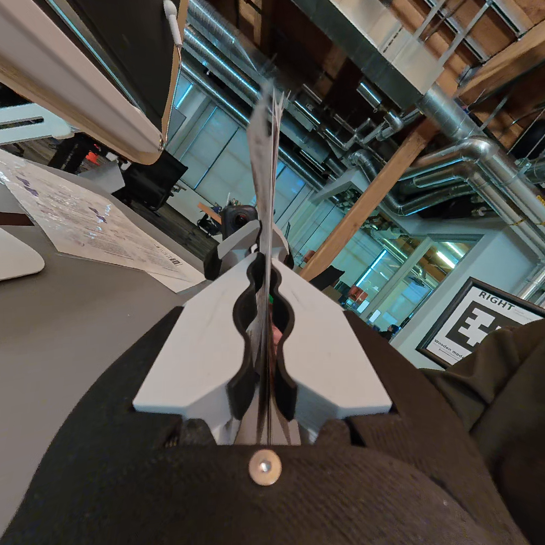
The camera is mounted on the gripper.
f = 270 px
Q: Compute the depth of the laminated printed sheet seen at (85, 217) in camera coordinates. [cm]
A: ~39 centimetres
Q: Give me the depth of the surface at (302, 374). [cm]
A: ~7 centimetres
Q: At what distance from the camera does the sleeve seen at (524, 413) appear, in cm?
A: ~32 centimetres
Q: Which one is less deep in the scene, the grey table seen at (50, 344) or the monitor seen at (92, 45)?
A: the monitor
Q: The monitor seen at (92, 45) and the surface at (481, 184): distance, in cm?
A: ~320 centimetres
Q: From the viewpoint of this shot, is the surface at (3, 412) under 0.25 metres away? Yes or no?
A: yes
